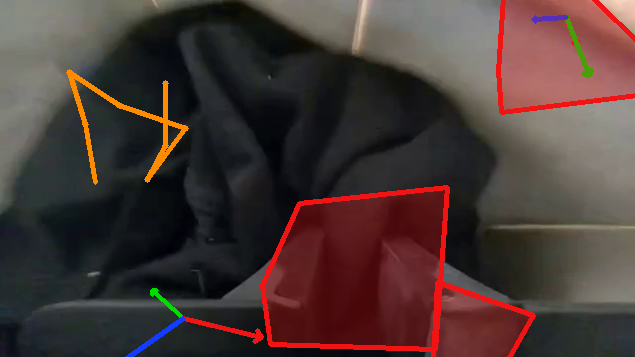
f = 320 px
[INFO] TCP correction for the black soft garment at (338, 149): 0 cm left and 3 cm up
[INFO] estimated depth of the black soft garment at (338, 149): 10 cm
